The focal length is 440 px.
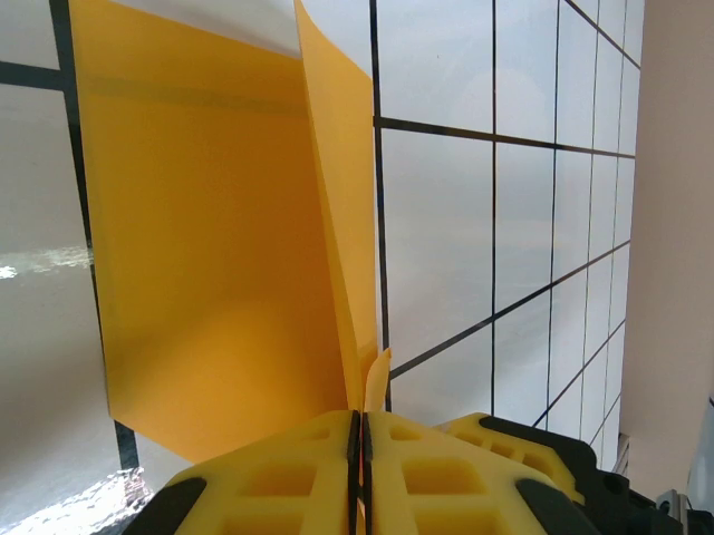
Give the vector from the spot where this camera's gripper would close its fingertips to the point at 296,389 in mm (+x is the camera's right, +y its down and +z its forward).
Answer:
(-20, 4, 47)

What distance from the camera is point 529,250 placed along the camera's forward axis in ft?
0.941

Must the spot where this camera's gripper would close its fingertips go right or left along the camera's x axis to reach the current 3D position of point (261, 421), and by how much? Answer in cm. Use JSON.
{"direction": "left", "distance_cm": 2.9}

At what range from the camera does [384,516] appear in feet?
0.180

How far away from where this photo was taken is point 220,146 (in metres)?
0.115

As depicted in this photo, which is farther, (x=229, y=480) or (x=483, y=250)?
(x=483, y=250)

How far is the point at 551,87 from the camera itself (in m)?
0.295

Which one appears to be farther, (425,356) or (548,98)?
(548,98)

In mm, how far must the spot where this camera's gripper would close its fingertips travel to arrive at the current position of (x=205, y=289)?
54

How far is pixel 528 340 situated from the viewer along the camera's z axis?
0.980 feet

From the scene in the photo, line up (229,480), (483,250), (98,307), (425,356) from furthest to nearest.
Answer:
1. (483,250)
2. (425,356)
3. (98,307)
4. (229,480)

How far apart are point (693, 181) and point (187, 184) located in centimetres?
65.0

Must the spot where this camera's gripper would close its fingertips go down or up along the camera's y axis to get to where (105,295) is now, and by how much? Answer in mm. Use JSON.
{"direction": "up", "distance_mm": 28}

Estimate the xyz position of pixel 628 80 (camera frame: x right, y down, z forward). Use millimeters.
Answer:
(292, -202, 465)

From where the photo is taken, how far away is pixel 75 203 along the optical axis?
3.59 inches

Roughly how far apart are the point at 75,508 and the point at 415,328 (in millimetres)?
133

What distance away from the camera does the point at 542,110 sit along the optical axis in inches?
11.25

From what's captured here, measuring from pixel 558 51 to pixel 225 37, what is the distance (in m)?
0.268

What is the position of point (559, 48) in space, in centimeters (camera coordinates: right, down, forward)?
(14.0, -15.2, 30.0)

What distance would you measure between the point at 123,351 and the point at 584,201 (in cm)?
37.8

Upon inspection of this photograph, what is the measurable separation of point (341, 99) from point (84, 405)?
0.112 meters

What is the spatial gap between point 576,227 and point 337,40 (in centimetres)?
29.0

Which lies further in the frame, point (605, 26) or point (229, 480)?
point (605, 26)

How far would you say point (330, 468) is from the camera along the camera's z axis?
6.6cm

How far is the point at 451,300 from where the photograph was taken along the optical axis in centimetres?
21.4

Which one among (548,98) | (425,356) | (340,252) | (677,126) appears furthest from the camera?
(677,126)

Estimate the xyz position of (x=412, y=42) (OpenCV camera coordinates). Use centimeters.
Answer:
(2.3, -9.0, 17.4)
